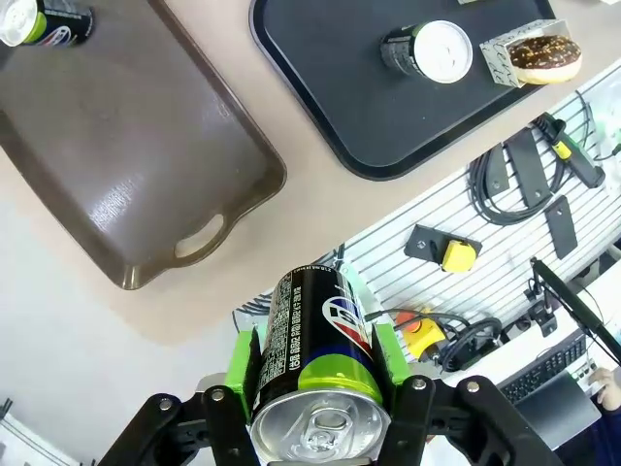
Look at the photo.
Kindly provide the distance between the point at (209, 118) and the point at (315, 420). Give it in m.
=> 0.334 m
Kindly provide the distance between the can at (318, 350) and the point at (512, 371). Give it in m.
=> 0.908 m
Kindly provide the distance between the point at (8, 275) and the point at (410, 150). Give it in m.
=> 0.674 m
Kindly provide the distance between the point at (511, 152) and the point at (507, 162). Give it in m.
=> 0.023 m
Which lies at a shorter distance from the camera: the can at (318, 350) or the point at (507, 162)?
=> the can at (318, 350)
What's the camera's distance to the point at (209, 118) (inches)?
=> 14.2 in
